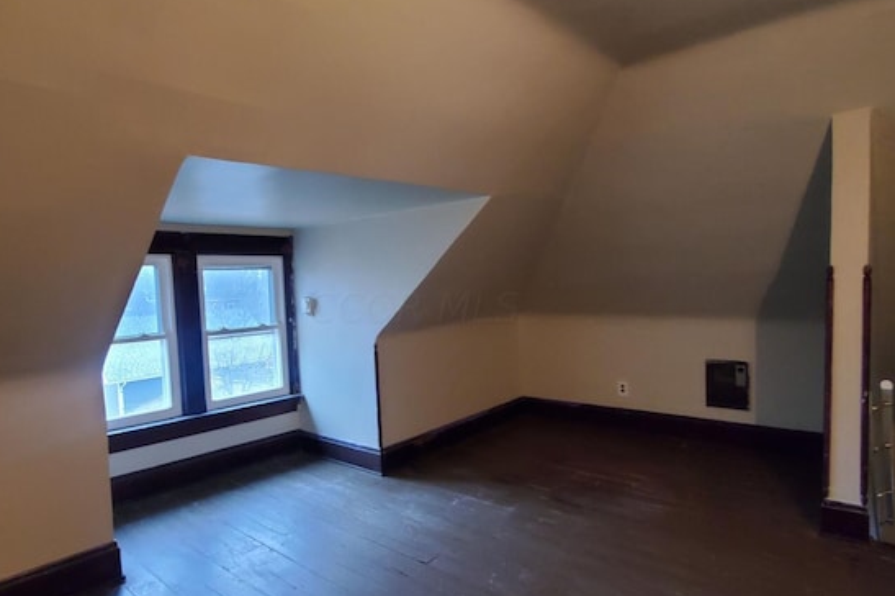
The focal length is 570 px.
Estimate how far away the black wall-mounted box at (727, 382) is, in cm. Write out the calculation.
Opposite edges: (728, 360), (728, 410)
Physical size ≈ 35.5 cm
Apparent size = 410 - 360 = 50 px
Depth = focal length · physical size / apparent size = 570 · 35.5 / 50 = 404.7 cm
